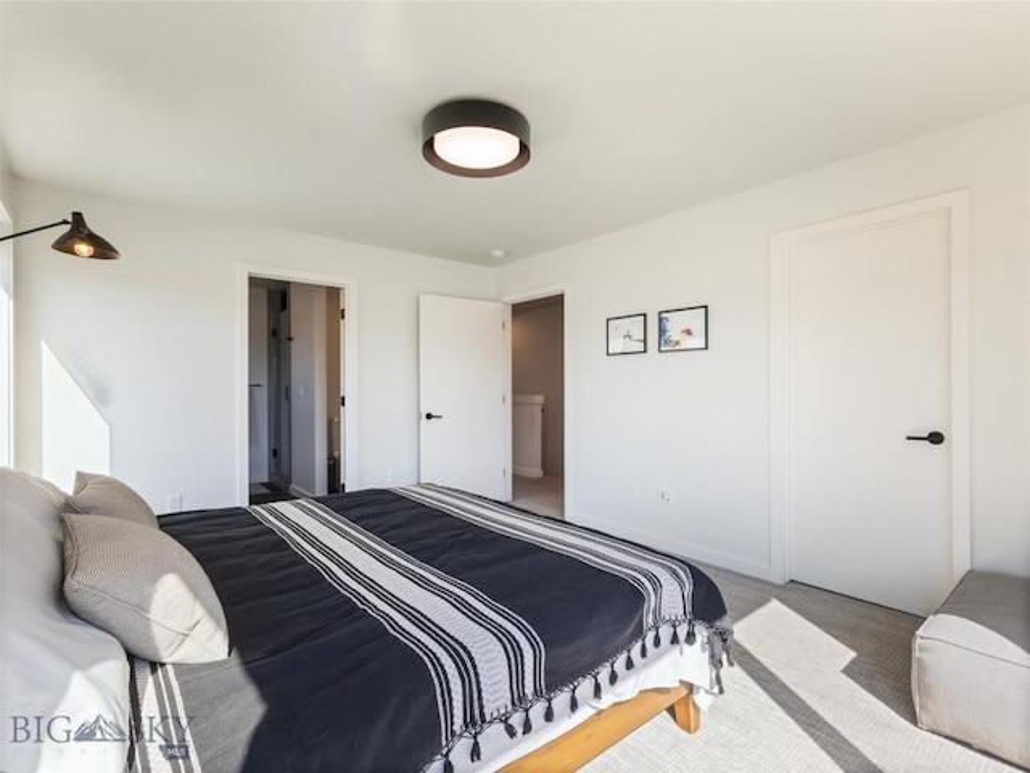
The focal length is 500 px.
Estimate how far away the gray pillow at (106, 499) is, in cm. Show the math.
Endpoints: (65, 499), (155, 515)
Real span ≈ 30.2 cm
Span in the image = √((155 − 65)² + (515 − 499)²) = 91 px
Depth = focal length × real span ÷ span in the image = 500 × 30.2 ÷ 91 = 165.9 cm
